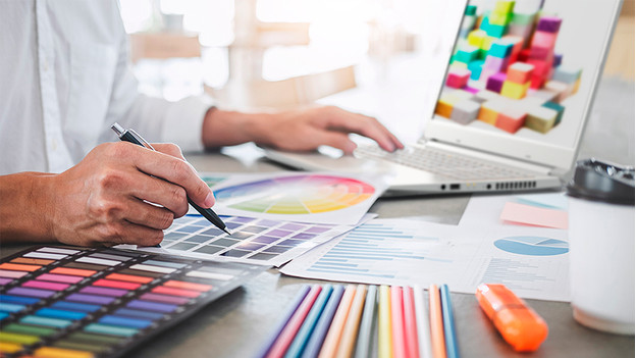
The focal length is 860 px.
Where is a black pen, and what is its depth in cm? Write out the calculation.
Position in the image: (143, 143)
Edge pixels: (115, 122), (230, 234)
Span in pixels = √((230 - 115)² + (234 - 122)²) = 161 px
Real span ≈ 13.3 cm
Distance = focal length × real span / span in pixels = 860 × 13.3 / 161 = 71.0 cm
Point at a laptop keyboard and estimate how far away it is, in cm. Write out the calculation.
Position in the image: (443, 163)
Edge pixels: (356, 149), (533, 175)
Span in pixels = √((533 - 356)² + (175 - 149)²) = 179 px
Real span ≈ 20.5 cm
Distance = focal length × real span / span in pixels = 860 × 20.5 / 179 = 98.5 cm
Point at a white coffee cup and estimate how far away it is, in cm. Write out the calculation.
Position in the image: (601, 245)
Edge pixels: (599, 161), (605, 330)
Span in pixels = √((605 - 599)² + (330 - 161)²) = 169 px
Real span ≈ 10.6 cm
Distance = focal length × real span / span in pixels = 860 × 10.6 / 169 = 53.9 cm
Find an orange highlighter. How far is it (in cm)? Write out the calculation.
Position in the image: (512, 317)
Edge pixels: (479, 285), (539, 345)
Span in pixels = √((539 - 479)² + (345 - 285)²) = 85 px
Real span ≈ 5.4 cm
Distance = focal length × real span / span in pixels = 860 × 5.4 / 85 = 54.6 cm
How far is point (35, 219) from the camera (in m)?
0.690
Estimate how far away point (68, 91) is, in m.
1.033
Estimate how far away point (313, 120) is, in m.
1.075
